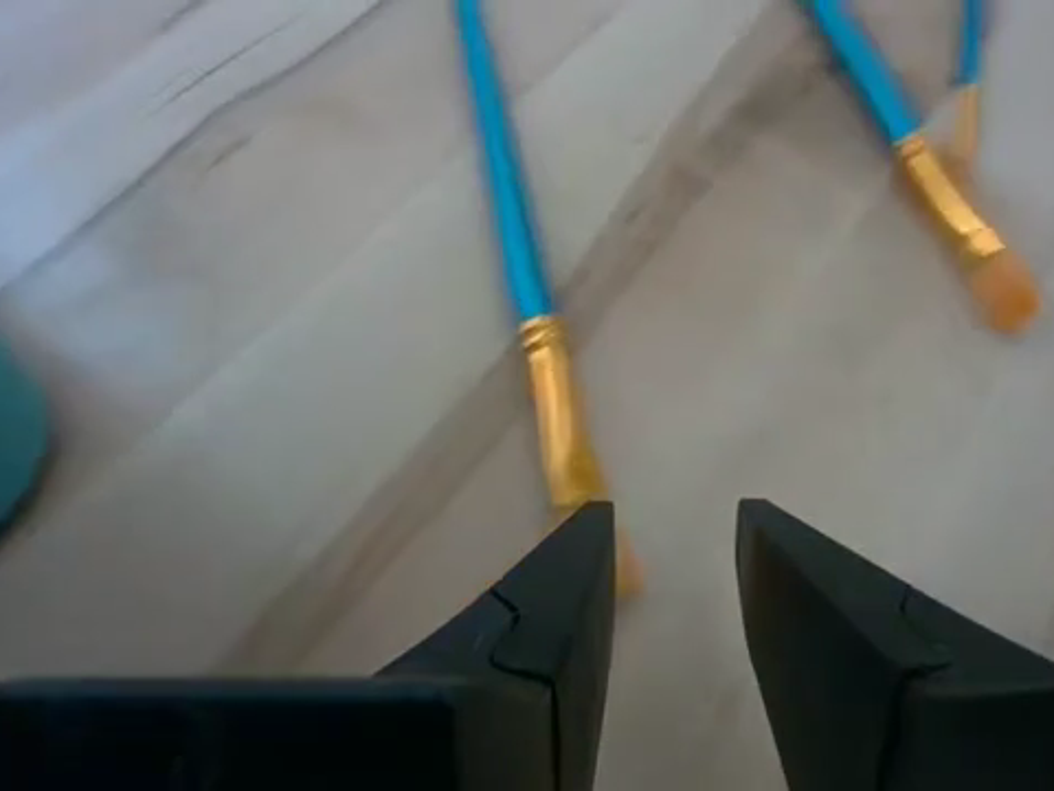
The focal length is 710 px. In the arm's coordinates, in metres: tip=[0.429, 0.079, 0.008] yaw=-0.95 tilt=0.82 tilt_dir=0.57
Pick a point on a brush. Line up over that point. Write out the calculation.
Brush: at (576, 486)
Spot straight below the gripper: (662, 564)
Error right in the picture ≈ -0.016 m
Error up in the picture ≈ 0.014 m
Picture right, in the arm's axes = (cos(yaw), sin(yaw)) = (cos(-0.95), sin(-0.95)) = (0.582, -0.813)
Picture up, in the arm's axes = (-sin(yaw), cos(yaw)) = (0.813, 0.582)
Move = error right · picture right + error up · picture up = -0.016 · (0.582, -0.813) + 0.014 · (0.813, 0.582) = (0.002, 0.021) m
Goal = tip + move = (0.429, 0.079) + (0.002, 0.021) = (0.431, 0.100) m
Length of the move = √(0.002² + 0.021²) = 0.021 m
Lined up already (within 0.02 m)? 0.021 ≥ 0.02, so no
